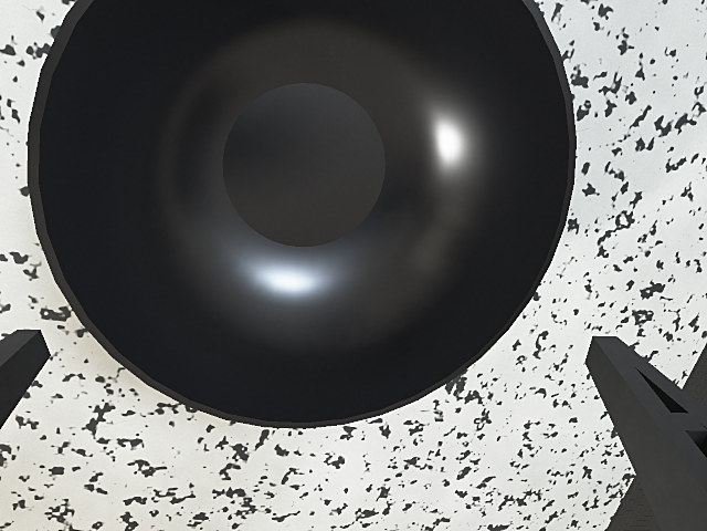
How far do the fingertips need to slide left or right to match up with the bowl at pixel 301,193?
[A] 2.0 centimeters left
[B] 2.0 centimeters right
[A] 2.0 centimeters left

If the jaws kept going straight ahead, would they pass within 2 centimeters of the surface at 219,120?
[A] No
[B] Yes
[A] No

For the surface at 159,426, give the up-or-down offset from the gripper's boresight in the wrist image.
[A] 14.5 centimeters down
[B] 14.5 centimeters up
[A] 14.5 centimeters down

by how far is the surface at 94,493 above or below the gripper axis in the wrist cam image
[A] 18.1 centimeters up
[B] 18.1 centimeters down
[B] 18.1 centimeters down

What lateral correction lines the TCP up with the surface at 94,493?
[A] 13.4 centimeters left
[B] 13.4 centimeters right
[A] 13.4 centimeters left

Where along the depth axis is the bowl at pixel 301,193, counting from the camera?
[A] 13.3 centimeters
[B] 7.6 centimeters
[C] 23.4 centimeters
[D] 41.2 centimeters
[C] 23.4 centimeters

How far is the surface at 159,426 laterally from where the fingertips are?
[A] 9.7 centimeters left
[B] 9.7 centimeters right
[A] 9.7 centimeters left

